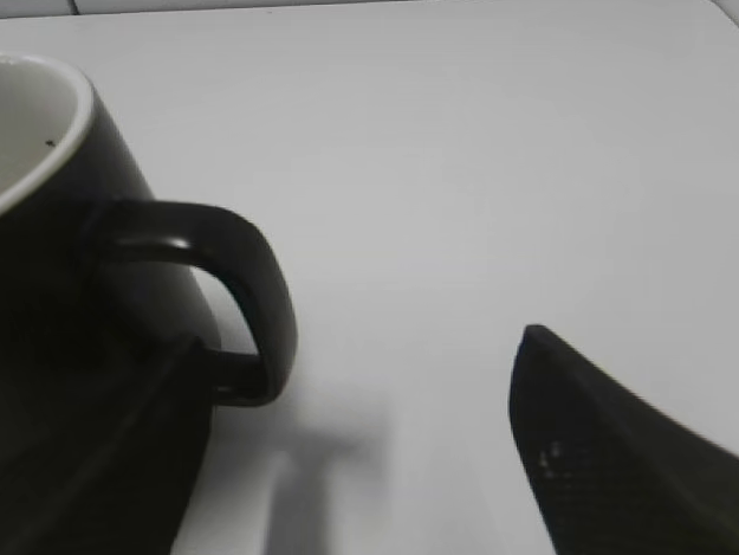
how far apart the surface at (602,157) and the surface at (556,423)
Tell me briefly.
Best guess: 16.5 cm.
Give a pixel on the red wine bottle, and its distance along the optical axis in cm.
This photo doesn't show any red wine bottle.
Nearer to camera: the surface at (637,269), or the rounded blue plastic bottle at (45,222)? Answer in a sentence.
I can't spot any rounded blue plastic bottle.
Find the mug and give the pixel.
(47,266)
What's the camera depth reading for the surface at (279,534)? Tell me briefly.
14.4 cm or so.
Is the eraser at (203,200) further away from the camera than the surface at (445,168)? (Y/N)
I don't see the eraser anywhere in the frame.
